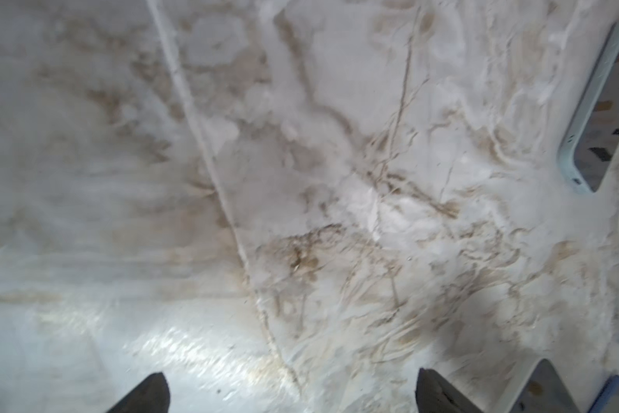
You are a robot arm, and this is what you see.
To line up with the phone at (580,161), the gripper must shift right.
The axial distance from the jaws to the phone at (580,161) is 18.8 cm.
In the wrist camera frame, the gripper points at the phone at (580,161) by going up.
